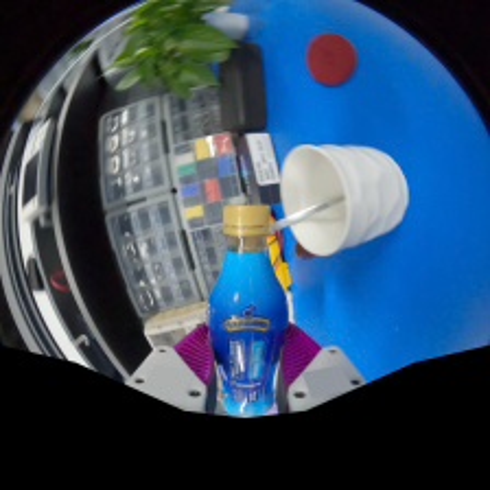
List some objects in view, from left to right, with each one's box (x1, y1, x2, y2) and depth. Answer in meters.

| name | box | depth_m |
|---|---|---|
| clear plastic organizer box | [98, 96, 171, 208] | 0.362 |
| clear plastic organizer box | [107, 197, 201, 317] | 0.404 |
| colorful block | [177, 164, 197, 177] | 0.365 |
| colorful block | [182, 184, 199, 197] | 0.375 |
| colorful block | [184, 206, 203, 221] | 0.387 |
| colorful block | [195, 140, 212, 160] | 0.357 |
| colorful block | [206, 179, 221, 203] | 0.379 |
| colorful block | [212, 133, 232, 155] | 0.355 |
| colorful block | [219, 153, 236, 177] | 0.365 |
| metal spoon | [269, 197, 343, 234] | 0.164 |
| white cup | [280, 144, 409, 256] | 0.103 |

